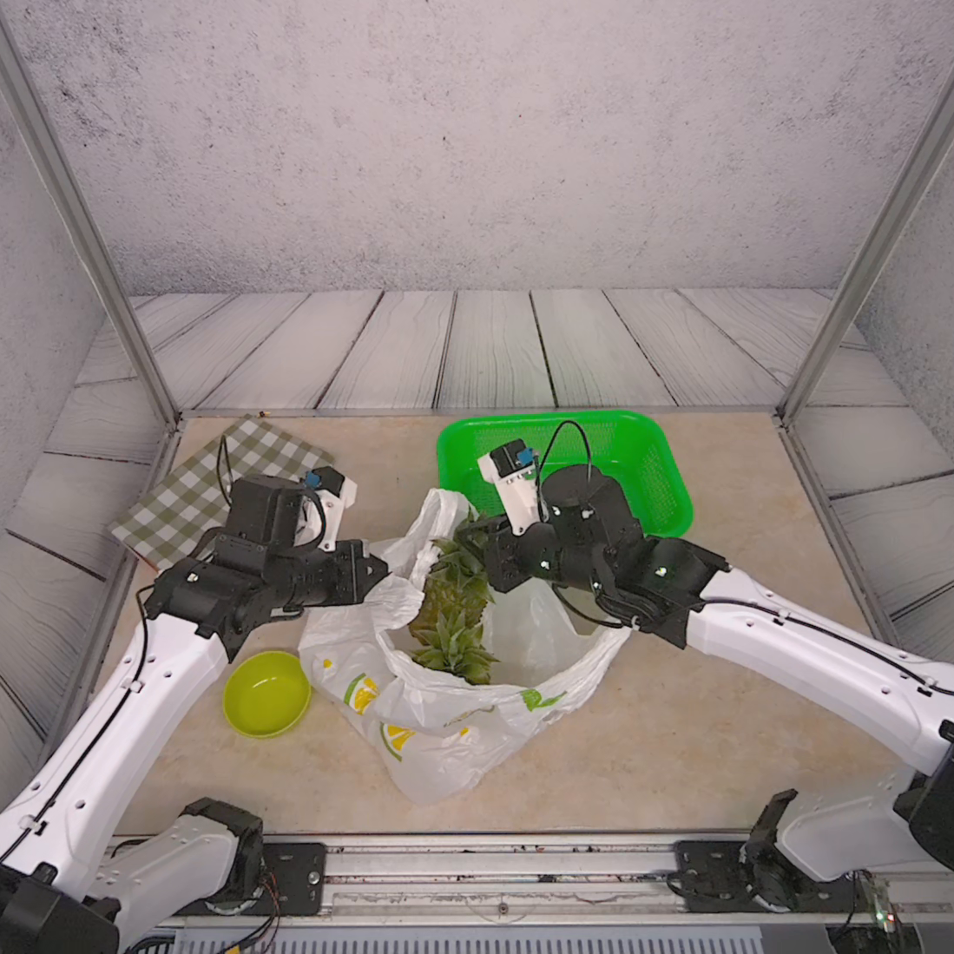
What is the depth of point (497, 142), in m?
0.904
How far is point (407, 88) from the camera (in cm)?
85.0
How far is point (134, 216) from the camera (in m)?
0.977
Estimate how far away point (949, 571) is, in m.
0.888
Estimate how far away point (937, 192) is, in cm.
90.0
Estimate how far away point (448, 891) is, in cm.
74.3
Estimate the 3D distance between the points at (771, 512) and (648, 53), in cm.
71.2
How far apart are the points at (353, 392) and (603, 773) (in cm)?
76.6
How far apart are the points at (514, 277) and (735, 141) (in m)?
0.360
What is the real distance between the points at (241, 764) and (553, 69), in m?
0.972
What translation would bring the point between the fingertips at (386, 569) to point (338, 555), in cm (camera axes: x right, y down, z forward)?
-4.2, -2.8, -9.0
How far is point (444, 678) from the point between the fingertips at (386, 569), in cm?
14.6
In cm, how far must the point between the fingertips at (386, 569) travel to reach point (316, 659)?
15.2
